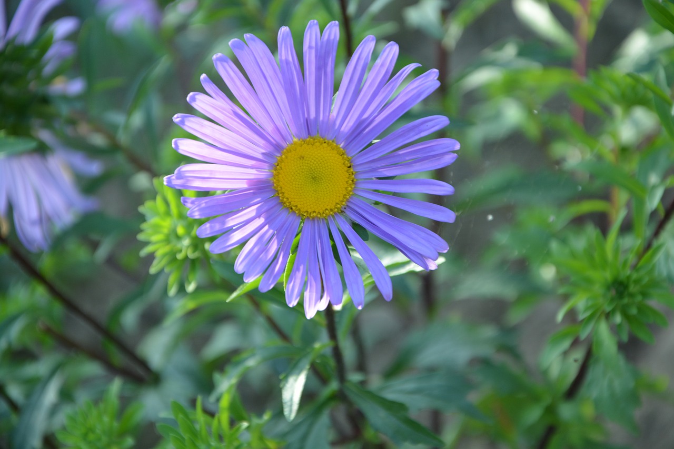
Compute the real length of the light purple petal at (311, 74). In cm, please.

1.8 cm

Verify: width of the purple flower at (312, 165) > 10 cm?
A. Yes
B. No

B

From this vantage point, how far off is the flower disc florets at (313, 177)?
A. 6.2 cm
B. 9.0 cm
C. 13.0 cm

C

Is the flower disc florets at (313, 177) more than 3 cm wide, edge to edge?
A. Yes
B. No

B

